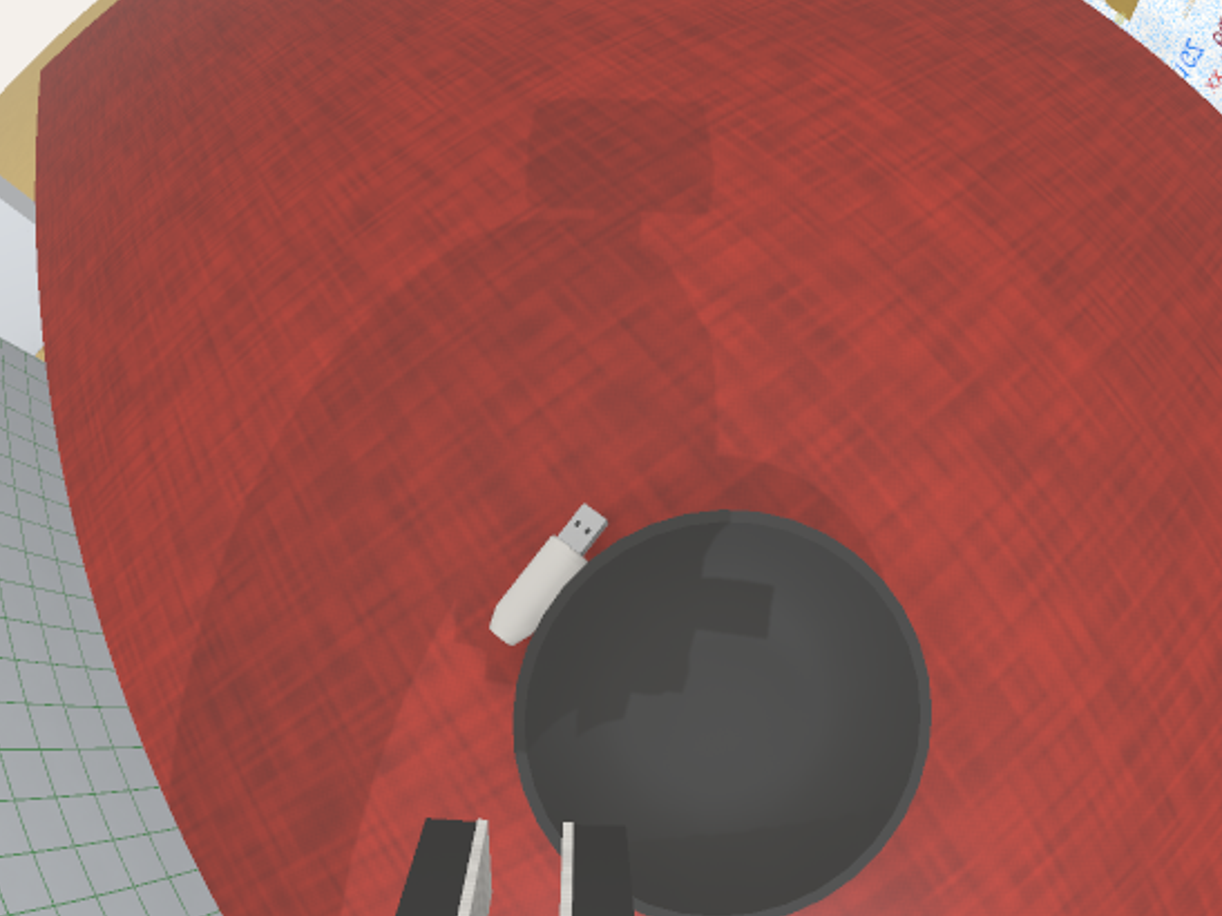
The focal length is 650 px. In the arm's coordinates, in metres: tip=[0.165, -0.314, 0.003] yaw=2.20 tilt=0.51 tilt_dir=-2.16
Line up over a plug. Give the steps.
Plug: at (546, 577)
Where the gripper would land: (555, 829)
Error right in the image ~ -0.008 m
Error up in the image ~ 0.064 m
Image right, in the arm's axes = (cos(yaw), sin(yaw)) = (cos(2.20), sin(2.20)) = (-0.589, 0.808)
Image up, in the arm's axes = (-sin(yaw), cos(yaw)) = (-0.808, -0.589)
Move = error right * image right + error up * image up = -0.008 * (-0.589, 0.808) + 0.064 * (-0.808, -0.589) = (-0.047, -0.044) m
Target = tip + move = (0.165, -0.314) + (-0.047, -0.044) = (0.118, -0.358) m
Distance to move = sqrt((-0.047)**2 + (-0.044)**2) = 0.064 m
Lined up before the move (within 0.02 m)? 0.064 >= 0.02, so no
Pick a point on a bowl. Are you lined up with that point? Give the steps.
Bowl: at (727, 713)
Where the gripper would land: (555, 829)
Error right in the image ~ 0.040 m
Error up in the image ~ 0.028 m
Image right, in the arm's axes = (cos(yaw), sin(yaw)) = (cos(2.20), sin(2.20)) = (-0.589, 0.808)
Image up, in the arm's axes = (-sin(yaw), cos(yaw)) = (-0.808, -0.589)
Move = error right * image right + error up * image up = 0.040 * (-0.589, 0.808) + 0.028 * (-0.808, -0.589) = (-0.046, 0.016) m
Target = tip + move = (0.165, -0.314) + (-0.046, 0.016) = (0.119, -0.298) m
Distance to move = sqrt((-0.046)**2 + 0.016**2) = 0.049 m
Lined up (within 0.02 m)? 0.049 >= 0.02, so no
